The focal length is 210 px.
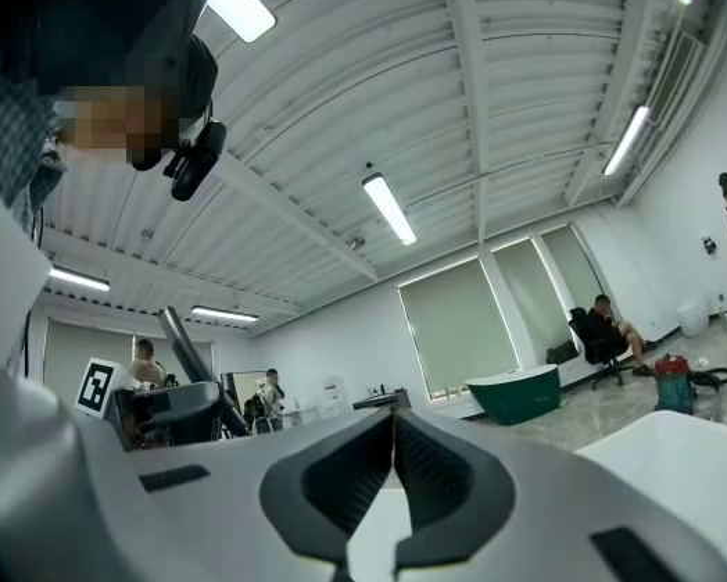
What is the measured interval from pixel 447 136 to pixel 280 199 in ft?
5.64

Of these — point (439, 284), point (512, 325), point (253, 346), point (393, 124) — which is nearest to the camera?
point (393, 124)

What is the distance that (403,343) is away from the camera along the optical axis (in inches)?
133.46

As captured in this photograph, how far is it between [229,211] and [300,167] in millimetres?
902

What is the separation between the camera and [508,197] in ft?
7.99

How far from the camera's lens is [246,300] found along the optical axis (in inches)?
129.67

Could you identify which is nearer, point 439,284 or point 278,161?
point 278,161

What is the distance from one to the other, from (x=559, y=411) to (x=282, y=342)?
504.1 cm

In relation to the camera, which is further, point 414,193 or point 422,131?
point 414,193

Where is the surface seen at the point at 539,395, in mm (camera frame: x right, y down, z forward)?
(2061, 1238, 1767)

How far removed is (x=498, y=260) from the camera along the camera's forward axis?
305.3 centimetres

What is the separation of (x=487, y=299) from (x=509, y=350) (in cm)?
90.4

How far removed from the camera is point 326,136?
156.1 cm

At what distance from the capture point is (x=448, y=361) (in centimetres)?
303.7

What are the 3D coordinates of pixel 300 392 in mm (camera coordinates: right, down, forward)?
(-1336, 2051, 3951)

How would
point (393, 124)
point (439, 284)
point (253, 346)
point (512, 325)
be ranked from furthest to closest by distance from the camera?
point (253, 346), point (439, 284), point (512, 325), point (393, 124)

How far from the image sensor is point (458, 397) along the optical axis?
2.74 metres

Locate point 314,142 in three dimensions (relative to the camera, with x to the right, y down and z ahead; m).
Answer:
(-0.449, -1.270, 1.587)

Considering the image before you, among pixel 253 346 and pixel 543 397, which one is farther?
pixel 253 346

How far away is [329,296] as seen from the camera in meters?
3.99

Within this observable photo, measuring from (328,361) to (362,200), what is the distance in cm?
295.0

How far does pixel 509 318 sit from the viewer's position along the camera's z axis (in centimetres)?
274.5

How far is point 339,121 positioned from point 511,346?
3564 millimetres
